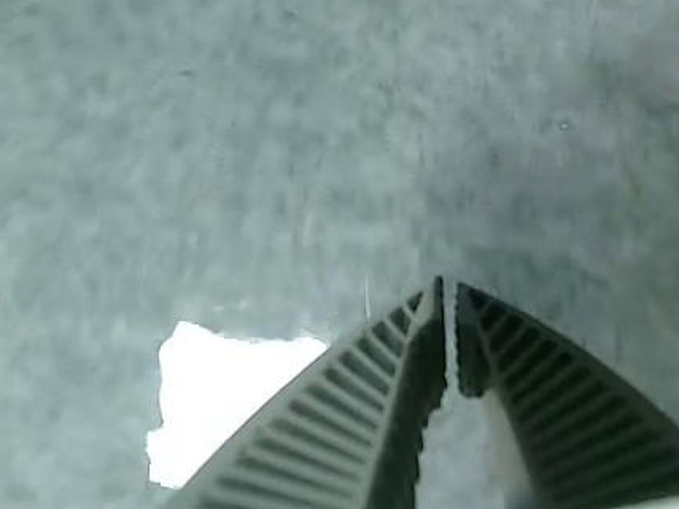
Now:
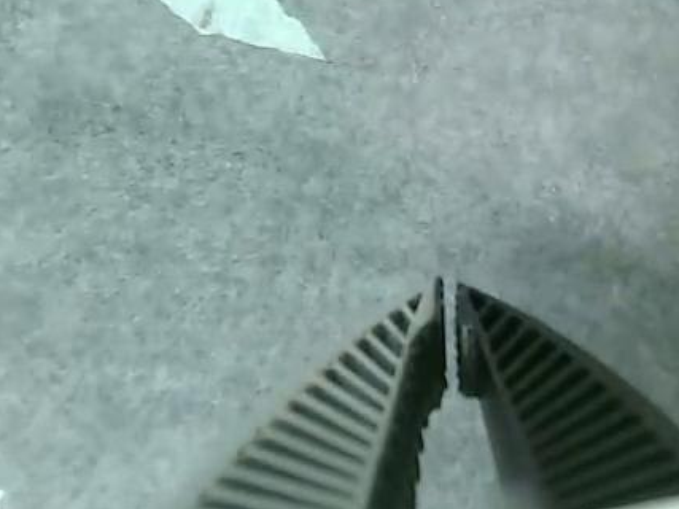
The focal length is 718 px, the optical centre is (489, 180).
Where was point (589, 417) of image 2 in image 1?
on the gripper
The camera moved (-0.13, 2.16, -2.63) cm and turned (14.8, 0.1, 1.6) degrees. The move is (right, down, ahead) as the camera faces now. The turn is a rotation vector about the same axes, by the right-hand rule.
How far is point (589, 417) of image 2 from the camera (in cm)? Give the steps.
In image 1: it moves with the camera, so can't triangulate
Estimated depth: about 9.4 cm
